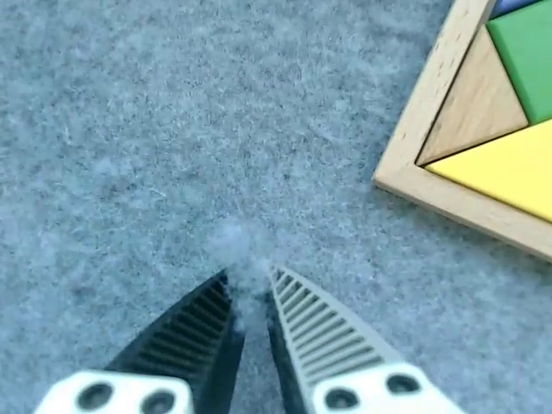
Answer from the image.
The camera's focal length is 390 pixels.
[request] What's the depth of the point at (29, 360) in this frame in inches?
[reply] 5.4 inches
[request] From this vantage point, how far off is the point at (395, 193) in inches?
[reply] 4.8 inches
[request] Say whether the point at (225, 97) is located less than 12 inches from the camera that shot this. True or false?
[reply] true
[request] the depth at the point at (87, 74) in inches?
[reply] 5.6 inches
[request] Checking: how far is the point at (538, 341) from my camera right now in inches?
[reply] 4.8 inches
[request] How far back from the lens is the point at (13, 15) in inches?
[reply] 5.9 inches
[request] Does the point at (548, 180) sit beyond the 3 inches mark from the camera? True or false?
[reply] true
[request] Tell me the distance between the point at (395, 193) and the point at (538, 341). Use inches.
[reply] 2.5 inches
